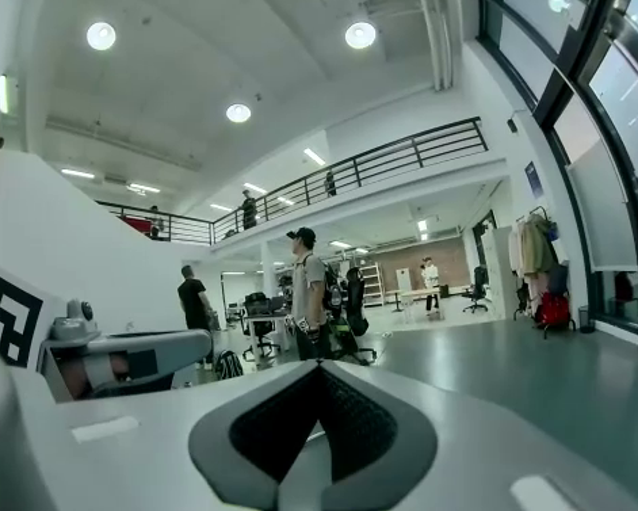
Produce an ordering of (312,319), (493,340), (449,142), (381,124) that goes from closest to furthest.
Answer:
1. (312,319)
2. (493,340)
3. (449,142)
4. (381,124)

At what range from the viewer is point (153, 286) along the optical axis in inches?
131.17

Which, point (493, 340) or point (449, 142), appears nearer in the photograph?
point (493, 340)

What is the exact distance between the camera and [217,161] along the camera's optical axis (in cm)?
597.6

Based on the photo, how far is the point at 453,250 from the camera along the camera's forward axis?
246.12 inches

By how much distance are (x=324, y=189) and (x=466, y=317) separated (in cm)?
440.5

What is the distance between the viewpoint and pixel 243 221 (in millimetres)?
5743

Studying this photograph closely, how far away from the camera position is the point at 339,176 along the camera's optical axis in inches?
166.06

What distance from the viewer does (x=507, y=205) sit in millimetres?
2823

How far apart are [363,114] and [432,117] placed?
1.521 meters

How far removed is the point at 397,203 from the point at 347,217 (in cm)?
99.0

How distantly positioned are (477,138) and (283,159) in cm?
547.9

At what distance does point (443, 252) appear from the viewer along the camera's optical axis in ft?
20.982

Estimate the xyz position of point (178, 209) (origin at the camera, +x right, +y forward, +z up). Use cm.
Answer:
(-578.1, 741.1, 191.7)

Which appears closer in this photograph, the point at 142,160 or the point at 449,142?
the point at 449,142

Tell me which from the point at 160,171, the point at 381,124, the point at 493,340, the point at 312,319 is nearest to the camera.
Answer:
the point at 312,319

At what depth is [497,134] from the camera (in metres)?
2.333

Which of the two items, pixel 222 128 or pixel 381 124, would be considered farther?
pixel 222 128

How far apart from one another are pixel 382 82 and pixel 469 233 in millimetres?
5284

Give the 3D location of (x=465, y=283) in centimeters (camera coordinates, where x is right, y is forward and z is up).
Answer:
(495.7, 599.7, -94.2)

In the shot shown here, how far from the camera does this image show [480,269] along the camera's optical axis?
427.7 cm

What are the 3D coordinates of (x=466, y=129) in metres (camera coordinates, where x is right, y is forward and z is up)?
(2.677, 2.913, 2.330)

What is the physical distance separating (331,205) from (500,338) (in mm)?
3468
